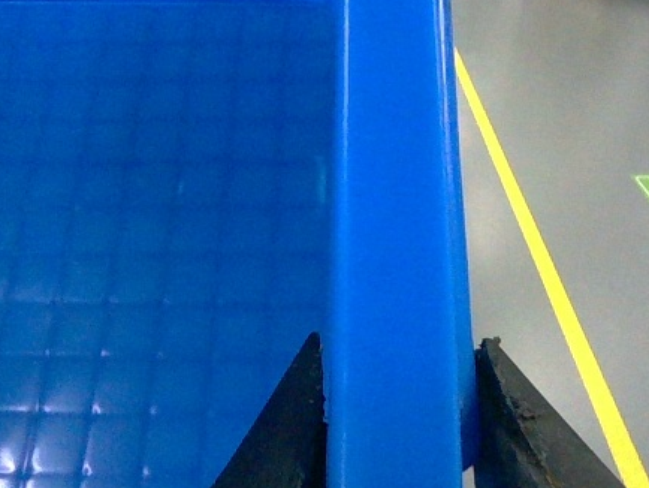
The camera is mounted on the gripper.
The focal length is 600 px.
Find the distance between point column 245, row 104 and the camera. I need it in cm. 26.1
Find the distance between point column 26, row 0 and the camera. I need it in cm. 28.5
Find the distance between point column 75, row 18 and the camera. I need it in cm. 28.0
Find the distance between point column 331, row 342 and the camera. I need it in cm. 7.9
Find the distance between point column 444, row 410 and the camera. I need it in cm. 7.3
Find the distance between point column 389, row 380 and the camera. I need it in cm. 7.5
